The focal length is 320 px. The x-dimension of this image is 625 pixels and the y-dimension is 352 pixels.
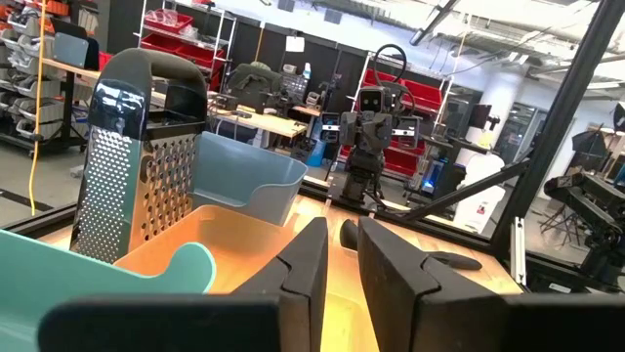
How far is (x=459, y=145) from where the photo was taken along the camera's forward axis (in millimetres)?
3726

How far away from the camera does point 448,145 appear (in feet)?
12.42

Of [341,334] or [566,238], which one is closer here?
[341,334]

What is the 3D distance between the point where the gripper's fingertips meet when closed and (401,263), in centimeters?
4.0

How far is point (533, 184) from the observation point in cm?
70.3

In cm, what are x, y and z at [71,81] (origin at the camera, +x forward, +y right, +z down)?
(250.2, -194.6, -77.8)

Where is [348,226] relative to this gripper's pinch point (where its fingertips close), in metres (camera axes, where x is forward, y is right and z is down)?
(0.430, 0.046, 0.061)

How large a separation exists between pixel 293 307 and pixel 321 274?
0.03 metres

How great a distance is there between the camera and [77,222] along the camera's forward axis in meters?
0.29

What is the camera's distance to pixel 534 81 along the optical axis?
4242mm

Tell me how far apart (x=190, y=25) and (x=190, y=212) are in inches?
179.69

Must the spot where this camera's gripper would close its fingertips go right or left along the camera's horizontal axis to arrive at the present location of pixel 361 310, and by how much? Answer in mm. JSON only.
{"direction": "right", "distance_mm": 51}

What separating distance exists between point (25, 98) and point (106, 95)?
2.92 meters

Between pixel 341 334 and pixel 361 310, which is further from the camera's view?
pixel 361 310

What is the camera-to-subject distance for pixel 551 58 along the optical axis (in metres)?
4.23

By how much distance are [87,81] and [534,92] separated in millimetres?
5139

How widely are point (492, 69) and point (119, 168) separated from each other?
511.4 cm

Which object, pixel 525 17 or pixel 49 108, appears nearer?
pixel 49 108

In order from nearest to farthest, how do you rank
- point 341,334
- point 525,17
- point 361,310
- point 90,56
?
point 341,334, point 361,310, point 90,56, point 525,17

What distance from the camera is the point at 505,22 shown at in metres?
4.15

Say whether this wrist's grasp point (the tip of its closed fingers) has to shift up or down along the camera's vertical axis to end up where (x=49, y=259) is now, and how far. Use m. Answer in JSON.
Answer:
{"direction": "down", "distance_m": 0.047}

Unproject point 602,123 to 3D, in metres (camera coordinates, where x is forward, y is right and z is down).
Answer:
(4.263, 3.906, -0.754)

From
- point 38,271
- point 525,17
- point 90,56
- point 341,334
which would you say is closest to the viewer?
point 38,271

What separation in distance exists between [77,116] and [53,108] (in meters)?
0.27

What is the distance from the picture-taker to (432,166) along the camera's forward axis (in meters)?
4.34

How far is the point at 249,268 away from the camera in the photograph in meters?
0.43

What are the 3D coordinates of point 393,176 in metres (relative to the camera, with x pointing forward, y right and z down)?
(4.659, 1.146, -0.039)
